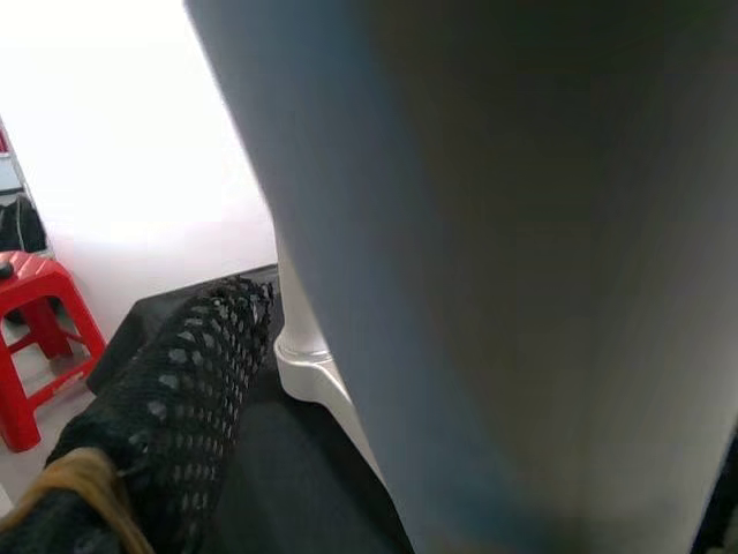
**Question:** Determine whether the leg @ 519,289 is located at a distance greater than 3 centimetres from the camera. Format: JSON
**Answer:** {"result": true}

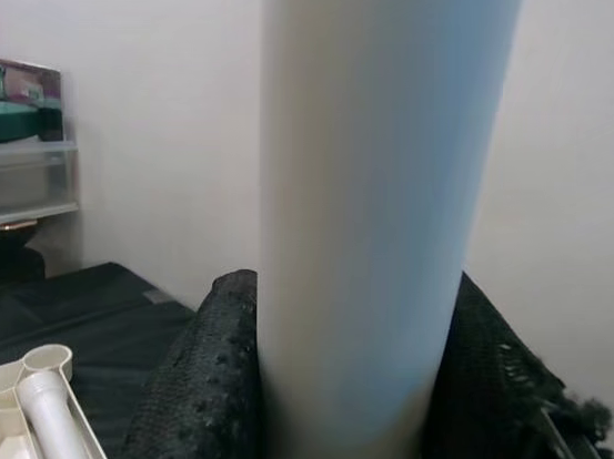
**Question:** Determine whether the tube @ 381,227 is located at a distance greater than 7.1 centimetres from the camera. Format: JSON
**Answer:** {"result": false}

